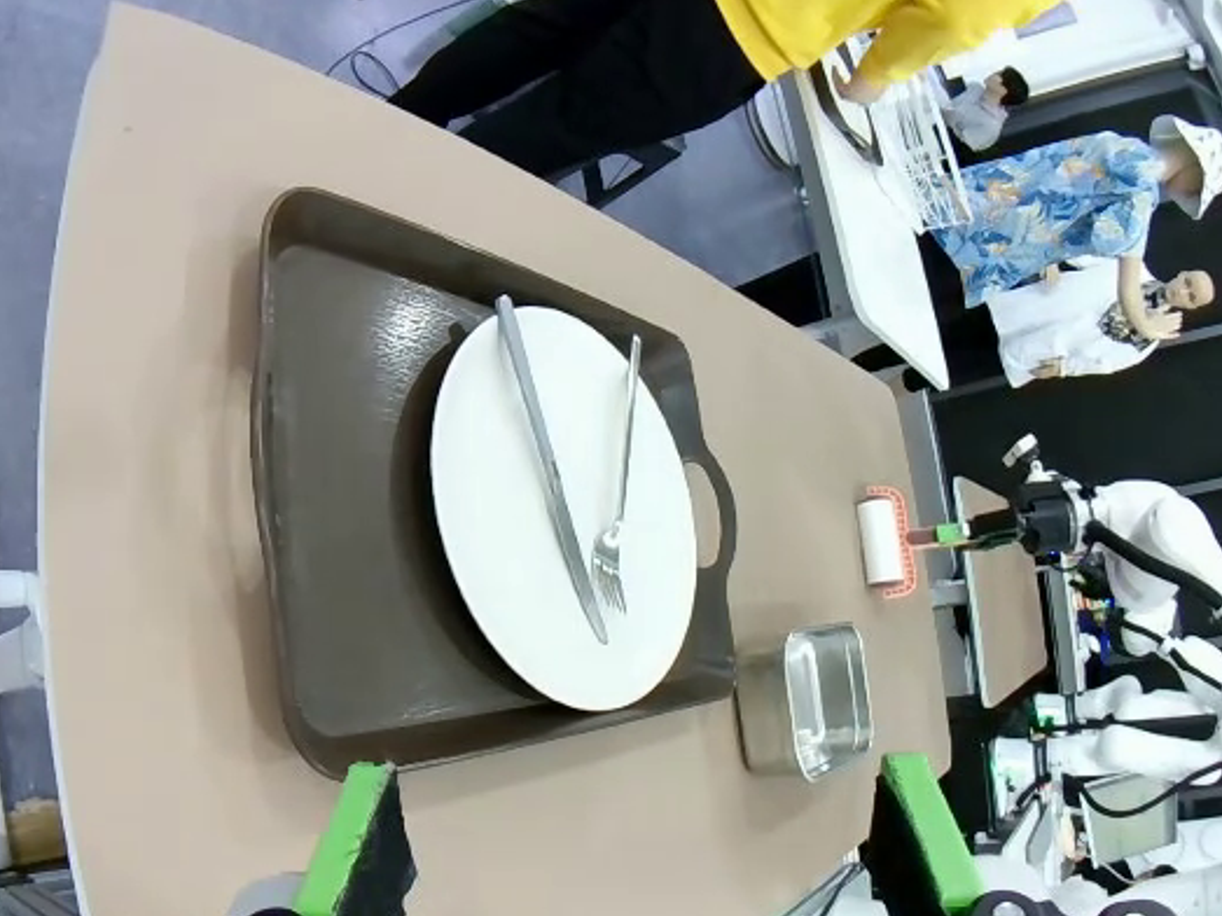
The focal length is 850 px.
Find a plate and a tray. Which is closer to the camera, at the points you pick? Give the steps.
Plate: pixel (501, 545), depth ≈ 46.8 cm
Tray: pixel (391, 674), depth ≈ 40.9 cm
Depths: 40.9 < 46.8
Closer: tray
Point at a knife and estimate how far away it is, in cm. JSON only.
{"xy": [512, 335], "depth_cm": 48.9}
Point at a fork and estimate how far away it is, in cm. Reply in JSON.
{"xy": [606, 550], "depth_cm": 55.1}
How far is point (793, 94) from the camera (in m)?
1.28
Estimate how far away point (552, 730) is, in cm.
46.1
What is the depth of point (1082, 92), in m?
3.55
